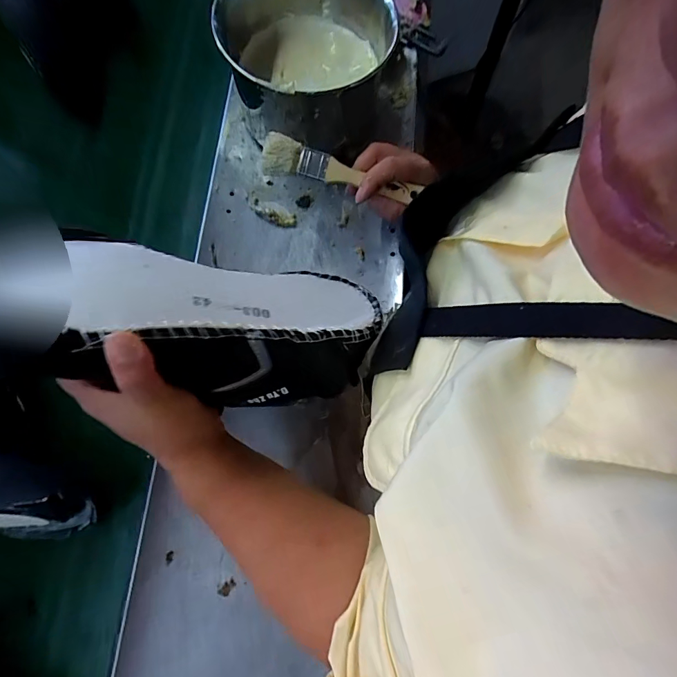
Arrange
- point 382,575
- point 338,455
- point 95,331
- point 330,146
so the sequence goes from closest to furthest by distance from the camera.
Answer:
point 95,331 < point 382,575 < point 338,455 < point 330,146

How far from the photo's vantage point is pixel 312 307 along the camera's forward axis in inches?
11.14

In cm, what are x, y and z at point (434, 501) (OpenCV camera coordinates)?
(4.0, 6.8, 16.7)

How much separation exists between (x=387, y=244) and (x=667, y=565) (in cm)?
37.3

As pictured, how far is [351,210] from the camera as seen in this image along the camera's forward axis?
0.455 meters

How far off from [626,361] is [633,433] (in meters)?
0.027

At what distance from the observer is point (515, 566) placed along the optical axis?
0.135 meters

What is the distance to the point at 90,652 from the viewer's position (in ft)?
1.383

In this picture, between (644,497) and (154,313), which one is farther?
(154,313)

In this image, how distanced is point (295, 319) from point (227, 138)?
321 millimetres

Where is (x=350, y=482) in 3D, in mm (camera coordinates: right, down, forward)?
(12, 139, 385)

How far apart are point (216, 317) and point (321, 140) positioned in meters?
0.281

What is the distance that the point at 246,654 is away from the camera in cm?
34.8

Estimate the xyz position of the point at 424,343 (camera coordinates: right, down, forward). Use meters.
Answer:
(0.054, 0.003, 0.251)

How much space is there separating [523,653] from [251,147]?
504 mm

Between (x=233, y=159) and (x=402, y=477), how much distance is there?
0.421 m

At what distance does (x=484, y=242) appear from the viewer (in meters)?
0.257

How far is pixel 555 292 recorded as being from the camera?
0.623 feet

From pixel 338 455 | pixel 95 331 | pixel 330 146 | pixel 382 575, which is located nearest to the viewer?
pixel 95 331

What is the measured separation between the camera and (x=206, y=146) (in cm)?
53.2

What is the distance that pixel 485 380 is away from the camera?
0.178 metres

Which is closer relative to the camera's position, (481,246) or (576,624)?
(576,624)

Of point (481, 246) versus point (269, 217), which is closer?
point (481, 246)
